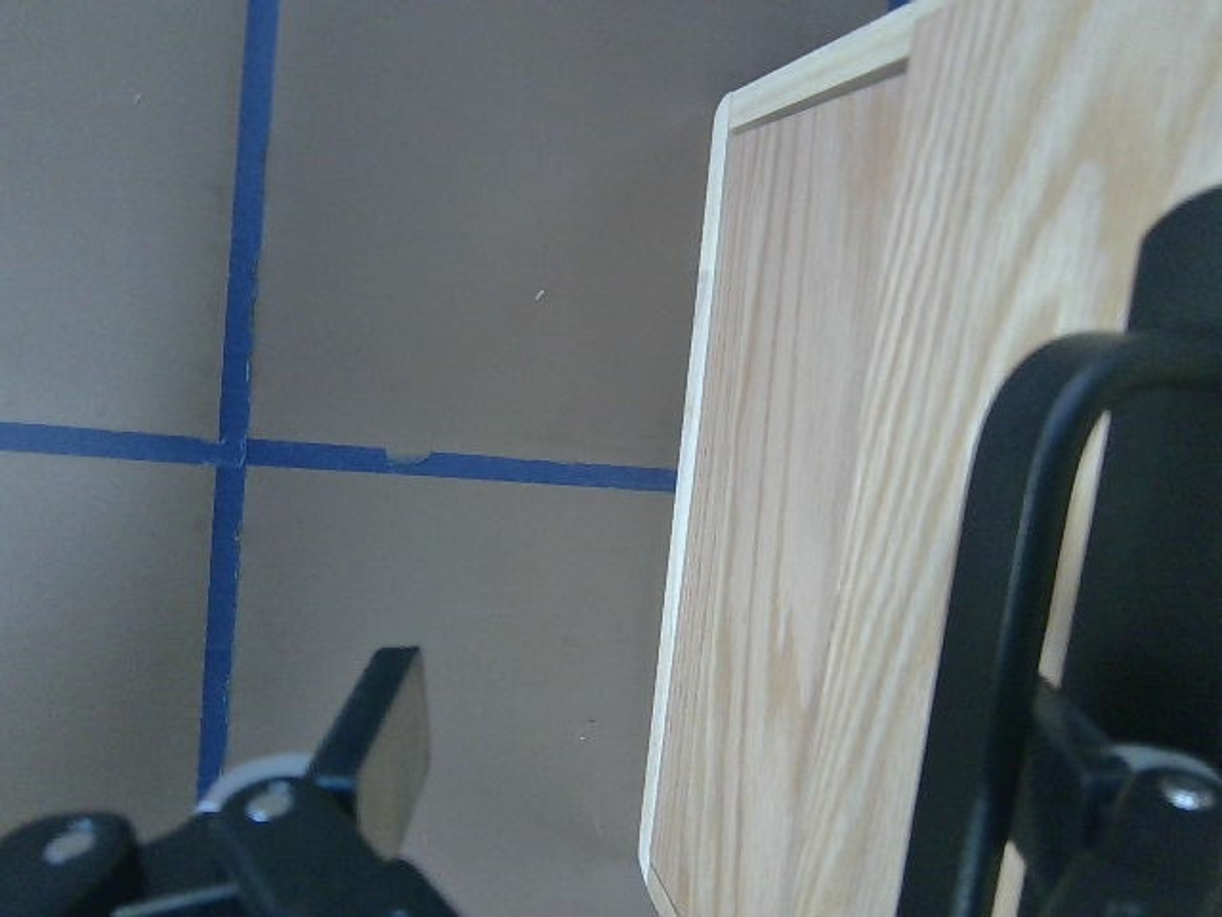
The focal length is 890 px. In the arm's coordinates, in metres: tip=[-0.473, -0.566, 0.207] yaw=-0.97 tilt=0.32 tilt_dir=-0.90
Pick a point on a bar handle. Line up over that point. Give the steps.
Bar handle: at (980, 648)
Where the gripper would land: (504, 468)
Gap right in the picture ~ 0.029 m
Gap up in the picture ~ 0.017 m (measured in the arm's xy plane; from this camera angle, the point appears below the landing spot)
Picture right, in the arm's axes = (cos(yaw), sin(yaw)) = (cos(-0.97), sin(-0.97)) = (0.565, -0.825)
Picture up, in the arm's axes = (-sin(yaw), cos(yaw)) = (0.825, 0.565)
Move = gap right * picture right + gap up * picture up = 0.029 * (0.565, -0.825) + 0.017 * (0.825, 0.565) = (0.030, -0.014) m
Target = tip + move = (-0.473, -0.566) + (0.030, -0.014) = (-0.443, -0.580) m
Distance to move = sqrt(0.030**2 + (-0.014)**2) = 0.033 m
Lined up to begin with (within 0.02 m)? 0.033 >= 0.02, so no
